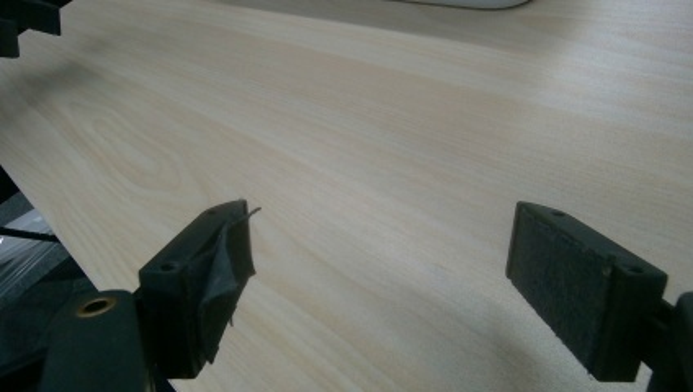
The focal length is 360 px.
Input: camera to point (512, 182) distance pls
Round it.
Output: Roughly 15cm.
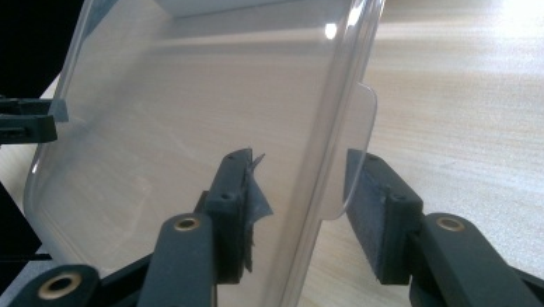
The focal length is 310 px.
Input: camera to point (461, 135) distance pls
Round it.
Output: Roughly 13cm.
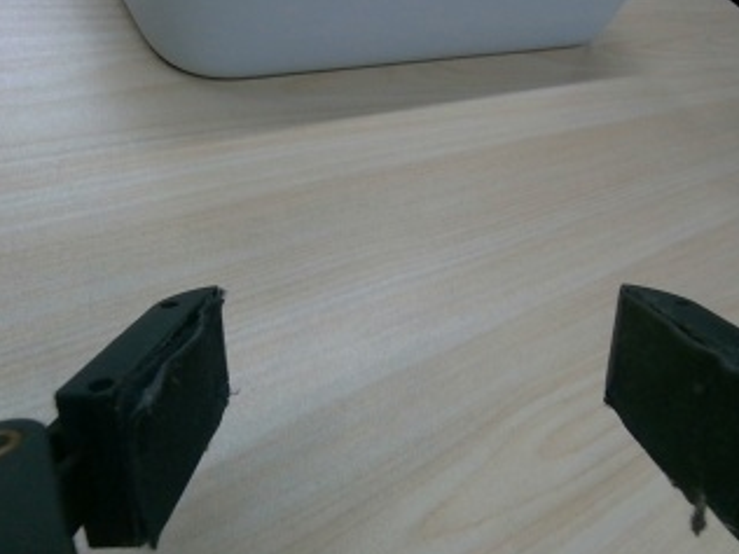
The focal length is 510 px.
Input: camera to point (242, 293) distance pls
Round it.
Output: Roughly 16cm.
